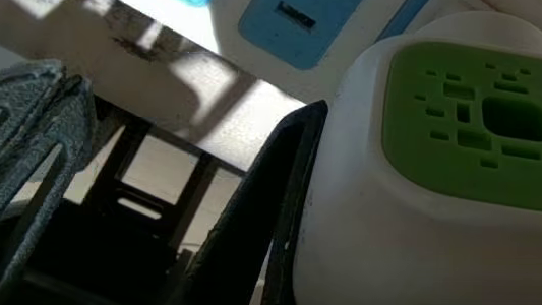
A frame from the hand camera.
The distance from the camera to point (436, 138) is 8.0 centimetres.
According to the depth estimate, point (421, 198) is 7.2 centimetres from the camera.
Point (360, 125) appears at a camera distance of 8.3 centimetres.
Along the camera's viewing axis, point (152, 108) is 22.6 centimetres out.
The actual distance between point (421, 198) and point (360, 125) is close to 1.4 centimetres.
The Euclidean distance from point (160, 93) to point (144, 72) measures 0.8 centimetres.
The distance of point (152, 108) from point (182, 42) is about 3.0 centimetres.
